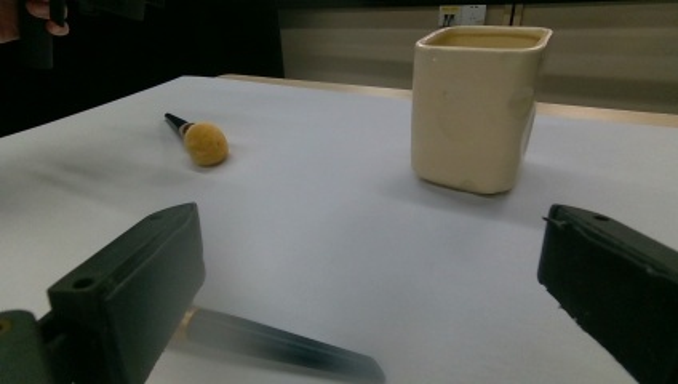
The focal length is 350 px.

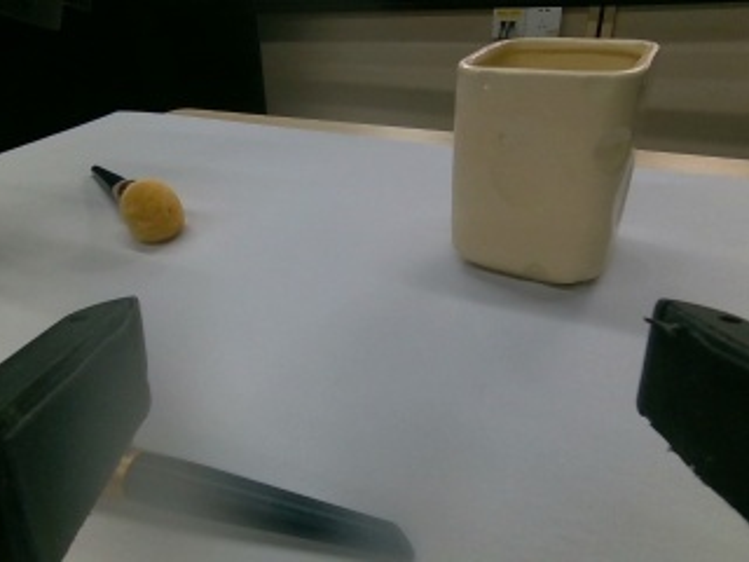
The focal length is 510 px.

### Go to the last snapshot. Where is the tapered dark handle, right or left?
Left

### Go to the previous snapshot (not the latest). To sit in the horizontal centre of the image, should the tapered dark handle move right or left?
Right

